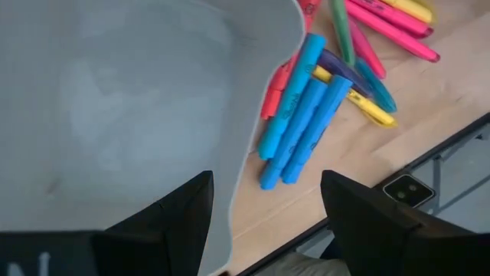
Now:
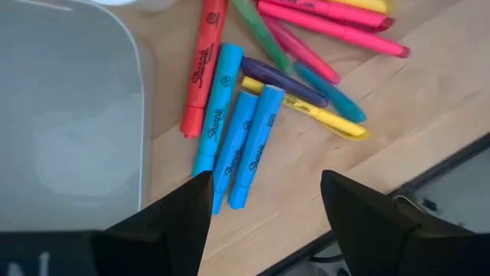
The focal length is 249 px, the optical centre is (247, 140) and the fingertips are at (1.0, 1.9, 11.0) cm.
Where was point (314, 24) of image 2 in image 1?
[379, 25]
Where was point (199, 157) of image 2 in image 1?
[268, 135]
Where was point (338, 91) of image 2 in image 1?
[382, 85]
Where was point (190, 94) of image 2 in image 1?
[276, 78]
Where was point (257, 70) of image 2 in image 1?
[329, 61]
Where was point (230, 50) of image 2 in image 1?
[316, 41]
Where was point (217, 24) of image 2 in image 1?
[313, 16]
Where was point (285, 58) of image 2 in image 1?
[352, 52]
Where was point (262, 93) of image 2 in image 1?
[332, 82]
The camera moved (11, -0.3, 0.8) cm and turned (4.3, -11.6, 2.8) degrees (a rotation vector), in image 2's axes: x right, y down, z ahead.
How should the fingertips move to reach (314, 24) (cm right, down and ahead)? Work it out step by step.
Same point in image 1: (379, 25)
Lens distortion: small
Corrected for the turn = (379, 25) rotated by (-4.3, 11.6, -2.8) degrees = (440, 25)
Shift in x = 440 - 314 = 126 px
Pixels from centre = 440 - 247 = 193 px
Depth = (focal length * move right - pixels from centre * move ahead) / shift = (249 * 11 - 193 * 0.8) / 126 = (2739 - 154.4) / 126 = 2584.6 / 126 = 20.5 cm
Right of the camera = (x - centre x) * depth / focal length = (314 - 247) * 20.5 / 249 = 5.5 cm
Down from the camera = (y - centre y) * depth / focal length = (24 - 140) * 20.5 / 249 = -9.6 cm
From the fingertips = (right, down, depth) - fingertips = (5.5, -9.6, 20.5) - (1.0, 1.9, 11.0) = (4.5, -11.5, 9.5) cm
Would the fingertips close on that exact spot? no
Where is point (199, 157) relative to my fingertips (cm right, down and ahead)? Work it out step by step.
Same point in image 1: (268, 135)
Lens distortion: small
Corrected for the turn = (268, 135) rotated by (-4.3, 11.6, -2.8) degrees = (321, 152)
Shift in x = 321 - 199 = 122 px
Pixels from centre = 321 - 247 = 74 px
Depth = (focal length * move right - pixels from centre * move ahead) / shift = (249 * 11 - 74 * 0.8) / 122 = (2739 - 59.2) / 122 = 2679.8 / 122 = 22.0 cm
Right of the camera = (x - centre x) * depth / focal length = (199 - 247) * 22.0 / 249 = -4.2 cm
Down from the camera = (y - centre y) * depth / focal length = (157 - 140) * 22.0 / 249 = 1.5 cm
From the fingertips = (right, down, depth) - fingertips = (-4.2, 1.5, 22.0) - (1.0, 1.9, 11.0) = (-5.2, -0.4, 11.0) cm
Would the fingertips close on that exact spot? no
